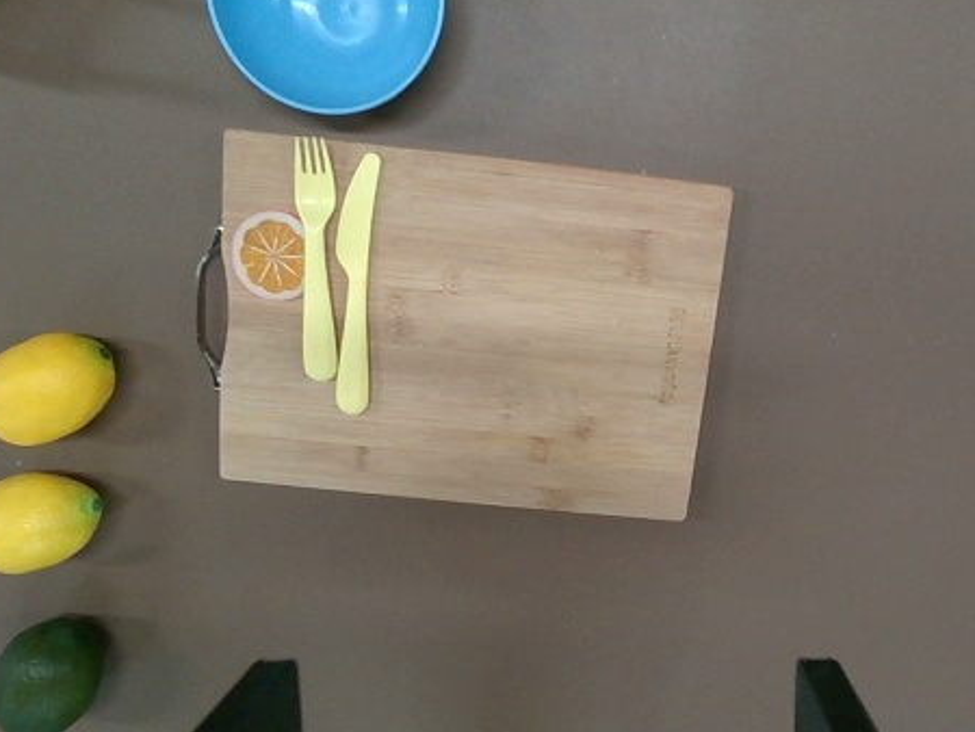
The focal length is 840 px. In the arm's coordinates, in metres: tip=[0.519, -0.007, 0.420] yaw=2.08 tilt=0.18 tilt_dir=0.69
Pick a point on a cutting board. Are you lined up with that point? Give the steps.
Cutting board: pixel (544, 295)
Going straight down, the gripper lands at: (565, 291)
Offset right in the image ≈ -0.014 m
Offset up in the image ≈ -0.002 m
Image right, in the arm's axes = (cos(yaw), sin(yaw)) = (cos(2.08), sin(2.08)) = (-0.487, 0.873)
Image up, in the arm's axes = (-sin(yaw), cos(yaw)) = (-0.873, -0.487)
Move = offset right × image right + offset up × image up = -0.014 × (-0.487, 0.873) + (-0.002) × (-0.873, -0.487) = (0.009, -0.011) m
Goal = tip + move = (0.519, -0.007) + (0.009, -0.011) = (0.528, -0.018) m
Distance to move = √(0.009² + (-0.011)²) = 0.014 m
Lined up (within 0.02 m)? 0.014 < 0.02, so yes
